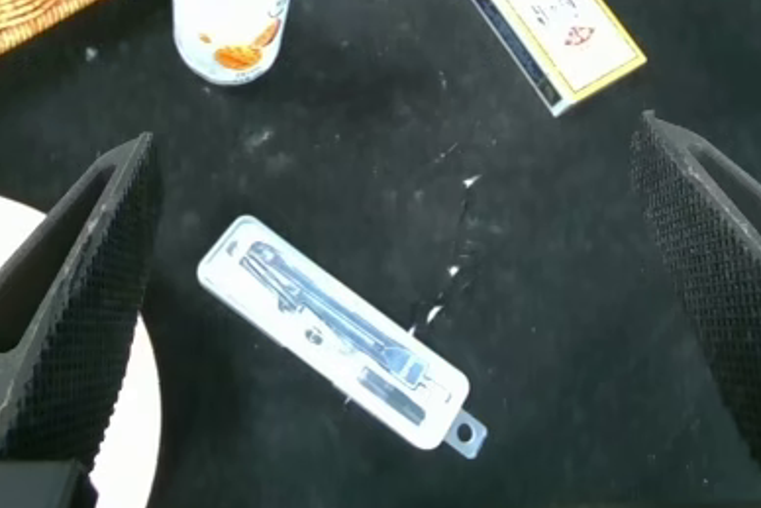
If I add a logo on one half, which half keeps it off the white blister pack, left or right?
right

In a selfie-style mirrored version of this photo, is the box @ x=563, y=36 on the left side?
yes

